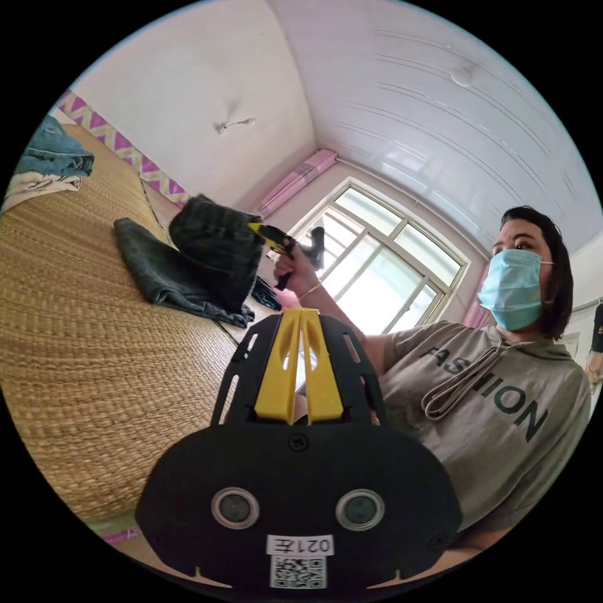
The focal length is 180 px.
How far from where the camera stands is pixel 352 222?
10.337 ft

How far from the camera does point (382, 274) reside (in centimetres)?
295.4

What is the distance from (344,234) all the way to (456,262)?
2318 mm

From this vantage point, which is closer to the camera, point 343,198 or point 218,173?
point 218,173

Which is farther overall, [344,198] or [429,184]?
[344,198]

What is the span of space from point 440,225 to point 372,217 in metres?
1.351

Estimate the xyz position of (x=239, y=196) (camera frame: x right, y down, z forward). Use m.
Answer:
(-1.235, -2.135, 2.946)

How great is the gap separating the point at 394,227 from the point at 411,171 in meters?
1.143

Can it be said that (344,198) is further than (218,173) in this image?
Yes

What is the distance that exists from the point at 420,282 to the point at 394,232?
3.414ft

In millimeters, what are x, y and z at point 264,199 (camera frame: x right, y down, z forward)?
(-741, -2078, 3036)

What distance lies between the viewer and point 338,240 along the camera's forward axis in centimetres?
319.5

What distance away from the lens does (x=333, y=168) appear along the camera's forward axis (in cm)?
309.4

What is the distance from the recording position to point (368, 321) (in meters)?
2.892

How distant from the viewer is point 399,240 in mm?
2912

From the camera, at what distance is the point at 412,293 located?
2750 millimetres

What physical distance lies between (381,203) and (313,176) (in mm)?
1501

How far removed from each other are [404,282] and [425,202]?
1618 millimetres

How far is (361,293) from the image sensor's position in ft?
9.816

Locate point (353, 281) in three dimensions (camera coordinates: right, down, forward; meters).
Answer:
(0.892, -0.434, 3.030)

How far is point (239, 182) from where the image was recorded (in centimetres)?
268.3
